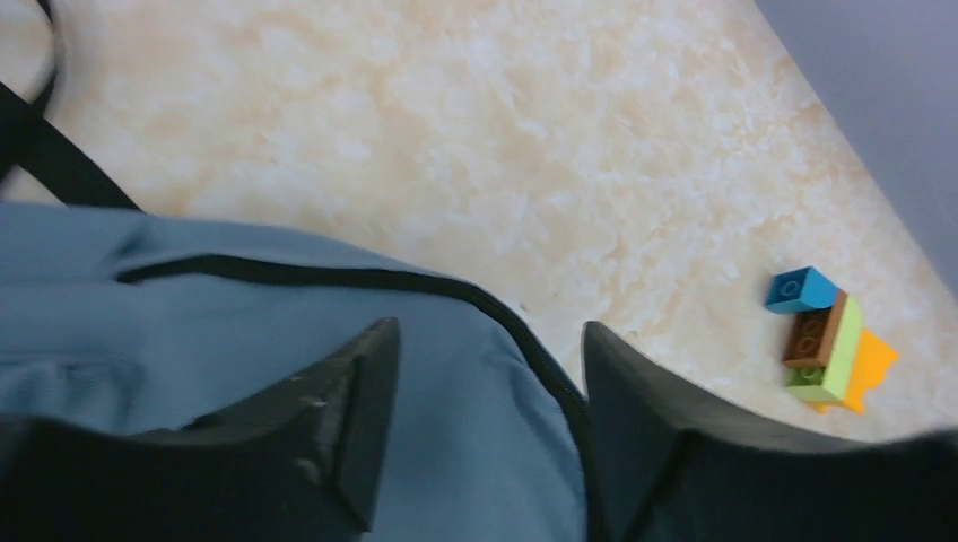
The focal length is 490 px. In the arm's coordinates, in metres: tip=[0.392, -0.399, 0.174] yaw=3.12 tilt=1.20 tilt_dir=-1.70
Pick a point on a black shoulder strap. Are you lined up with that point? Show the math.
Black shoulder strap: pixel (37, 149)
Spot straight below the gripper: (448, 358)
Error right in the image ≈ -0.213 m
Error up in the image ≈ 0.116 m
Image right, in the arm's axes = (cos(yaw), sin(yaw)) = (cos(3.12), sin(3.12)) = (-1.000, 0.022)
Image up, in the arm's axes = (-sin(yaw), cos(yaw)) = (-0.022, -1.000)
Move = error right · image right + error up · image up = -0.213 · (-1.000, 0.022) + 0.116 · (-0.022, -1.000) = (0.210, -0.121) m
New position = tip + move = (0.392, -0.399) + (0.210, -0.121) = (0.602, -0.520) m
Length of the move = √(0.210² + (-0.121)²) = 0.242 m
Lined up (within 0.02 m)? 0.242 ≥ 0.02, so no
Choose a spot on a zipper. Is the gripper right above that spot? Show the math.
Zipper: pixel (234, 268)
Spot straight below the gripper: (448, 358)
Error right in the image ≈ -0.085 m
Error up in the image ≈ 0.031 m
Image right, in the arm's axes = (cos(yaw), sin(yaw)) = (cos(3.12), sin(3.12)) = (-1.000, 0.022)
Image up, in the arm's axes = (-sin(yaw), cos(yaw)) = (-0.022, -1.000)
Move = error right · image right + error up · image up = -0.085 · (-1.000, 0.022) + 0.031 · (-0.022, -1.000) = (0.084, -0.033) m
New position = tip + move = (0.392, -0.399) + (0.084, -0.033) = (0.476, -0.432) m
Length of the move = √(0.084² + (-0.033)²) = 0.090 m
Lined up (within 0.02 m)? 0.090 ≥ 0.02, so no
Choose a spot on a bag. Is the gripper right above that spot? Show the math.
Bag: pixel (194, 386)
Spot straight below the gripper: (448, 358)
Error right in the image ≈ -0.091 m
Error up in the image ≈ -0.014 m
Image right, in the arm's axes = (cos(yaw), sin(yaw)) = (cos(3.12), sin(3.12)) = (-1.000, 0.022)
Image up, in the arm's axes = (-sin(yaw), cos(yaw)) = (-0.022, -1.000)
Move = error right · image right + error up · image up = -0.091 · (-1.000, 0.022) + (-0.014) · (-0.022, -1.000) = (0.091, 0.012) m
New position = tip + move = (0.392, -0.399) + (0.091, 0.012) = (0.483, -0.387) m
Length of the move = √(0.091² + 0.012²) = 0.092 m
Lined up (within 0.02 m)? 0.092 ≥ 0.02, so no
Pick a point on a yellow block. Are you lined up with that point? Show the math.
Yellow block: pixel (876, 356)
Spot straight below the gripper: (448, 358)
Error right in the image ≈ 0.337 m
Error up in the image ≈ 0.025 m
Image right, in the arm's axes = (cos(yaw), sin(yaw)) = (cos(3.12), sin(3.12)) = (-1.000, 0.022)
Image up, in the arm's axes = (-sin(yaw), cos(yaw)) = (-0.022, -1.000)
Move = error right · image right + error up · image up = 0.337 · (-1.000, 0.022) + 0.025 · (-0.022, -1.000) = (-0.338, -0.018) m
New position = tip + move = (0.392, -0.399) + (-0.338, -0.018) = (0.054, -0.417) m
Length of the move = √((-0.338)² + (-0.018)²) = 0.338 m
Lined up (within 0.02 m)? 0.338 ≥ 0.02, so no
